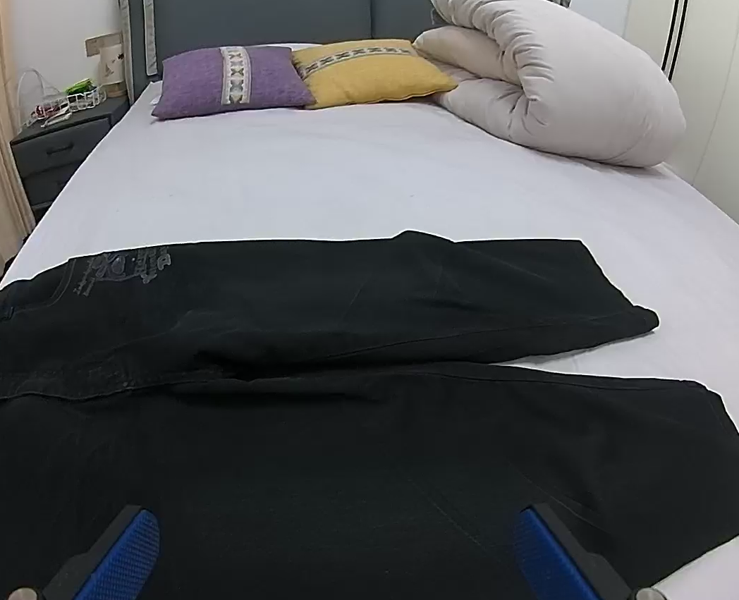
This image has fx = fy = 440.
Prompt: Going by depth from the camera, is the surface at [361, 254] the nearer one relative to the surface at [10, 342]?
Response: no

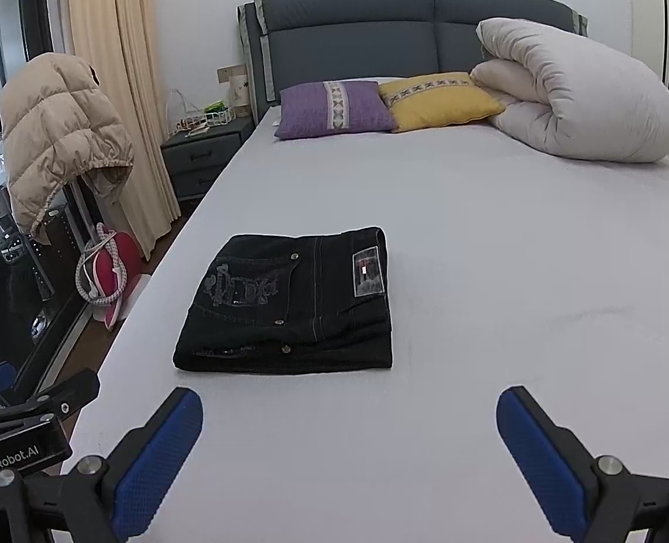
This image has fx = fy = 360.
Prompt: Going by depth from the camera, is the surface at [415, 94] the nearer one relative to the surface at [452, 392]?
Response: no

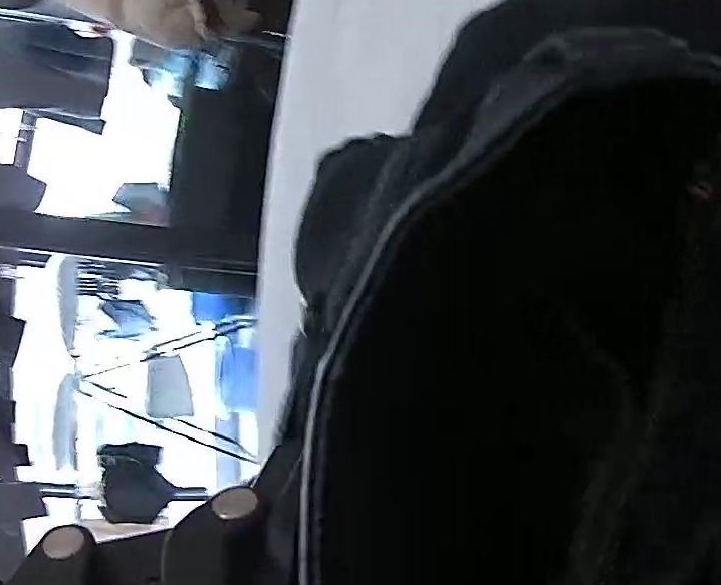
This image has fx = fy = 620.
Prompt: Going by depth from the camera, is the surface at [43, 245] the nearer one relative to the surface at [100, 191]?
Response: yes

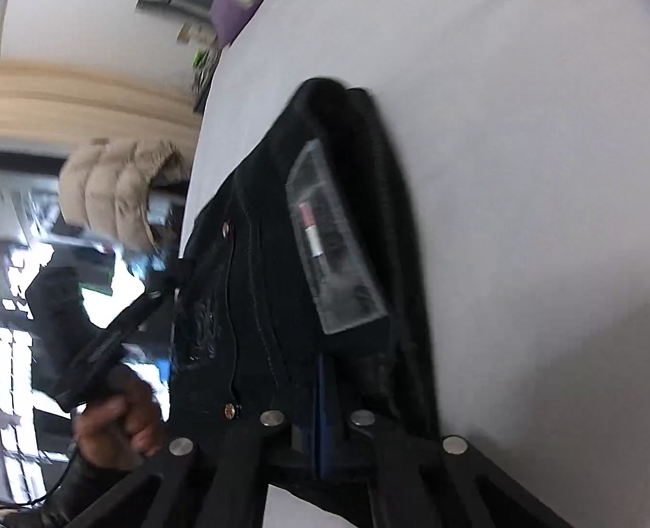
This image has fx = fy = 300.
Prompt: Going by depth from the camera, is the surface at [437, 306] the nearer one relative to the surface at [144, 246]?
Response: yes

